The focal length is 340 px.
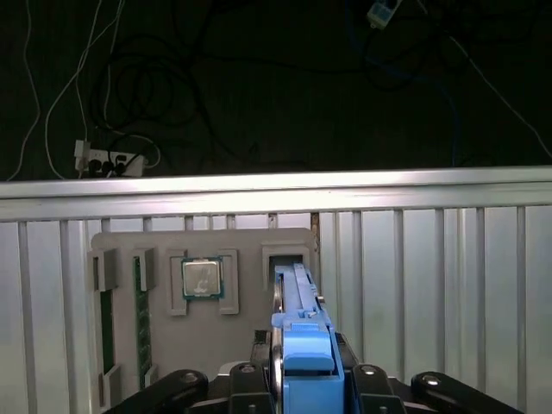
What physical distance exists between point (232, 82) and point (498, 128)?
3.025ft

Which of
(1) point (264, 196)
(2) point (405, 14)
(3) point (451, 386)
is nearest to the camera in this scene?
(3) point (451, 386)

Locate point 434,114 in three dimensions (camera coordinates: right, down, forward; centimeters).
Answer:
(53.7, -32.8, 114.8)

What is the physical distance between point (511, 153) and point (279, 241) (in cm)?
119.5

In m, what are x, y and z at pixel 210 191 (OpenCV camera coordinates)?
(-0.061, -0.019, 0.323)

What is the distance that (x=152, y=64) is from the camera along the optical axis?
44.59 inches

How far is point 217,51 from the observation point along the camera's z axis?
1.126m

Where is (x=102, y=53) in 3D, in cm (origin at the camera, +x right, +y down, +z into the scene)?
(-58.6, -53.0, 113.8)

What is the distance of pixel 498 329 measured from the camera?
330 mm

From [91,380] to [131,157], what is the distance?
3.010ft

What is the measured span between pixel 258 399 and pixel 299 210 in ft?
0.790

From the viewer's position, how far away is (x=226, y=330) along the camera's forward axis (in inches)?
12.53

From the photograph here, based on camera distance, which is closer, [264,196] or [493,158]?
[264,196]

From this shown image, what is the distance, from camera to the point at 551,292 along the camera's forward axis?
0.329 meters

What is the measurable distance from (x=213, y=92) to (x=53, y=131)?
0.561 metres

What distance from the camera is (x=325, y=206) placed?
0.325 metres

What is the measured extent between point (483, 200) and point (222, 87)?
97.7 cm

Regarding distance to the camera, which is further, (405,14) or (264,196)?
(405,14)

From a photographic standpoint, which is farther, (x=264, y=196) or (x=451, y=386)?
(x=264, y=196)

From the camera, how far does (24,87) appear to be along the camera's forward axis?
115.0cm

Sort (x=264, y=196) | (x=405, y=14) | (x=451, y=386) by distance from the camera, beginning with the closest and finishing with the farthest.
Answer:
1. (x=451, y=386)
2. (x=264, y=196)
3. (x=405, y=14)

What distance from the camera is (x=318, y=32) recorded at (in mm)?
1126

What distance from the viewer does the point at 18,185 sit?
320 mm
